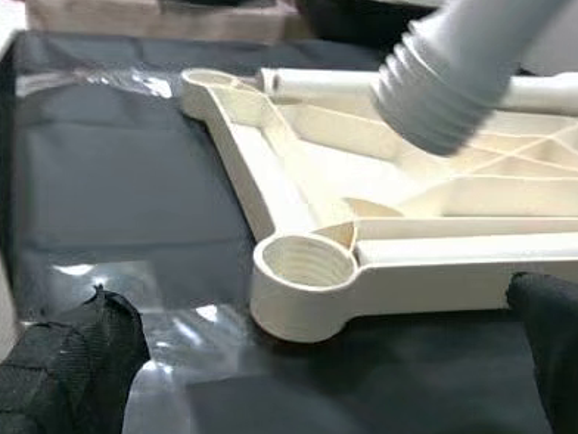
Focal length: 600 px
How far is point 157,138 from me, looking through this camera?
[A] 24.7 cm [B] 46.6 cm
B
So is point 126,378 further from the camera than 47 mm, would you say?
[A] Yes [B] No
A
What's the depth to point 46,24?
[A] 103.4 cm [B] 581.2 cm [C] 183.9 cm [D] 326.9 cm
A
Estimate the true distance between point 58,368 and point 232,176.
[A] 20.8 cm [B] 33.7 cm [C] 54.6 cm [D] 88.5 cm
B
